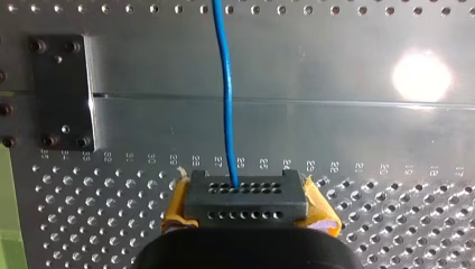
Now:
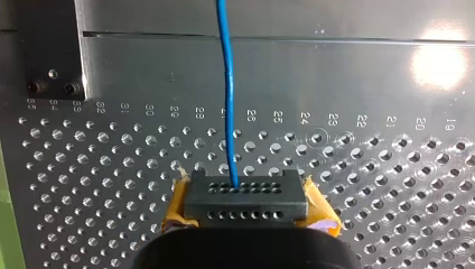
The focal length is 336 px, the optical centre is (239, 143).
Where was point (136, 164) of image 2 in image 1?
[138, 205]
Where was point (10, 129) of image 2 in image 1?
[24, 176]
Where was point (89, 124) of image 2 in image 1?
[96, 171]
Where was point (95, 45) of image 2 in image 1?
[104, 104]
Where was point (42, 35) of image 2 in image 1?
[56, 96]
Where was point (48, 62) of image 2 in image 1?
[62, 119]
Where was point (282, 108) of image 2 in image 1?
[269, 157]
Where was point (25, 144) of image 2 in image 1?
[37, 188]
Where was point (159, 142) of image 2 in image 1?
[160, 186]
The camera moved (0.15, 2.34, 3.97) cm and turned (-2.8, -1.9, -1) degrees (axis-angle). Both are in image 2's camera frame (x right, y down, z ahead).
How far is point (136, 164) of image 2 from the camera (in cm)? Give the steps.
Same point in image 1: (138, 205)
Lens distortion: small
Without the rotation = (138, 205) rotated by (2.8, 1.9, 1) degrees = (150, 186)
Disparity in y = 186 - 164 = 22 px
Pixels from centre = 186 - 143 = 43 px
Depth = (focal length · move down - pixels from centre · move ahead) / disparity = (336 · 2.34 - 43 · 3.97) / 22 = (786.24 - 170.71) / 22 = 615.53 / 22 = 28.0 cm
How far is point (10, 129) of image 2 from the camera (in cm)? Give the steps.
Same point in image 1: (24, 176)
Lens distortion: small
Without the rotation = (24, 176) rotated by (2.8, 1.9, 1) degrees = (40, 155)
Disparity in x = 40 - 10 = 30 px
Pixels from centre = 40 - 239 = -199 px
Depth = (focal length · move right - pixels from centre · move ahead) / disparity = (336 · 0.15 - (-199) · 3.97) / 30 = (50.4 - (-790.03)) / 30 = 840.43 / 30 = 28.0 cm
